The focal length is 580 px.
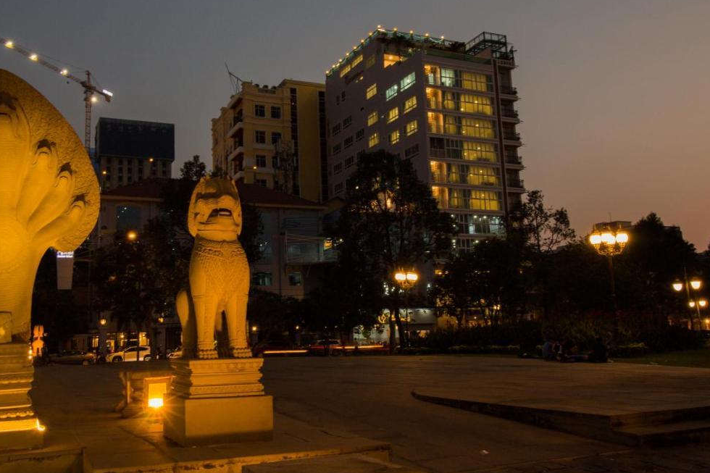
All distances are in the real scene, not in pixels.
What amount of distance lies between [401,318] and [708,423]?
33276 mm

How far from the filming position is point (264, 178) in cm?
6427

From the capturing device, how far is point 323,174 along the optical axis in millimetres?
71154

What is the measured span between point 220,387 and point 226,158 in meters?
67.1

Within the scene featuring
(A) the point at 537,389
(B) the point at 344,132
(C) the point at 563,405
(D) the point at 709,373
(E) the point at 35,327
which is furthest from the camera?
(B) the point at 344,132

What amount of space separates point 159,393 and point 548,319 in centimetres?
2623

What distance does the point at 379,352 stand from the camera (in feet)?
117

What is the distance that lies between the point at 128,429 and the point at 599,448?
520 centimetres

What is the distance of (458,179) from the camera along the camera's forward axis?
2176 inches

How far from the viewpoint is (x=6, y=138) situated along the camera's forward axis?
501cm

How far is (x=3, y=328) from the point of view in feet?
15.8

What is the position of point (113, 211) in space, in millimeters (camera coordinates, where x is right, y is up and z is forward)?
(-19163, 2020, 44519)

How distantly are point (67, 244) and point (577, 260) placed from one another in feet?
114

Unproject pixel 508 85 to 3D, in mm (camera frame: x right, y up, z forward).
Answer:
(15703, 15523, 60362)

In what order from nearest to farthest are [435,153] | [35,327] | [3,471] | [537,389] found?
[3,471] < [537,389] < [35,327] < [435,153]

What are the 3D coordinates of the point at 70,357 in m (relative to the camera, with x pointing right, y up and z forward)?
(-19.03, -8.10, 37.30)

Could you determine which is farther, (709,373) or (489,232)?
(489,232)

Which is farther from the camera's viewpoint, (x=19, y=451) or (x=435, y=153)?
(x=435, y=153)

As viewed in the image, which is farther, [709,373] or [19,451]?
[709,373]

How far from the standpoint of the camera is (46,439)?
5030mm

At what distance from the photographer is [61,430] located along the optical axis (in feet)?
18.8

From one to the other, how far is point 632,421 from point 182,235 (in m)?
31.1

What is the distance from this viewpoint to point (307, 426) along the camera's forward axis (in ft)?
19.5
